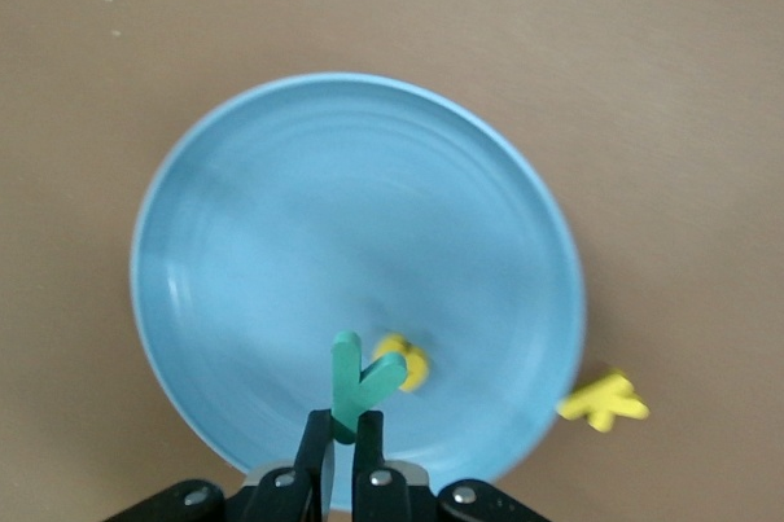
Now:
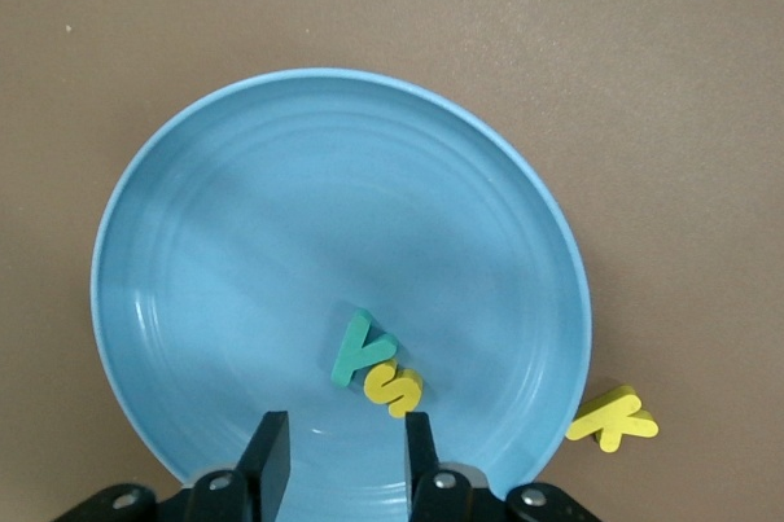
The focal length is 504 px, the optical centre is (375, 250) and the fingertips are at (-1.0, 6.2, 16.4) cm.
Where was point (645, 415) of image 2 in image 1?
[637, 398]
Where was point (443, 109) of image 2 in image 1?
[452, 112]
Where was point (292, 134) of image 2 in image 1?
[316, 131]
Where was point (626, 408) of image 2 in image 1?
[619, 391]
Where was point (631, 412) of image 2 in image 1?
[624, 395]
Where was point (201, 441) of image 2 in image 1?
[225, 408]
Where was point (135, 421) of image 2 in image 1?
[168, 389]
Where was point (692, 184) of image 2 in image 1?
[681, 183]
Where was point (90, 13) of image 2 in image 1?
[134, 18]
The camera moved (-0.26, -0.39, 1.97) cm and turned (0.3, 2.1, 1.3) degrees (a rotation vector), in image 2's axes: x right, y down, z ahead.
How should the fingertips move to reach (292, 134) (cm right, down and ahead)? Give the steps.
Same point in image 1: (316, 131)
Lens distortion: small
Corrected for the turn = (316, 131) rotated by (-0.3, -2.1, -1.3) degrees = (295, 135)
Disparity in x = 295 - 292 = 3 px, too small to triangulate
Depth ~ 19.7 cm
Right of the camera = (x - centre x) * depth / focal length = (292 - 375) * 19.7 / 504 = -3.2 cm
Down from the camera = (y - centre y) * depth / focal length = (134 - 250) * 19.7 / 504 = -4.5 cm
From the fingertips = (right, down, depth) - fingertips = (-3.2, -4.5, 19.7) - (-1.0, 6.2, 16.4) = (-2.2, -10.7, 3.3) cm
Between the fingers? no
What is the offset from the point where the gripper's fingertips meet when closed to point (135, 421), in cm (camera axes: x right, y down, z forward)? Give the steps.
Same point in image 1: (168, 389)
Lens distortion: small
Corrected for the turn = (168, 389) rotated by (-0.3, -2.1, -1.3) degrees = (149, 399)
Disparity in y = 399 - 421 = -22 px
Pixels from centre = 399 - 250 = 149 px
Depth = (focal length * move down - pixels from centre * move ahead) / disparity = (504 * (-0.39) - 149 * 1.97) / (-22) = (-196.56 - 293.53) / (-22) = -490.09 / (-22) = 22.3 cm
Right of the camera ~ -10.8 cm
Down from the camera ~ 7.7 cm
From the fingertips = (right, down, depth) - fingertips = (-10.8, 7.7, 22.3) - (-1.0, 6.2, 16.4) = (-9.8, 1.5, 5.9) cm
Between the fingers? no
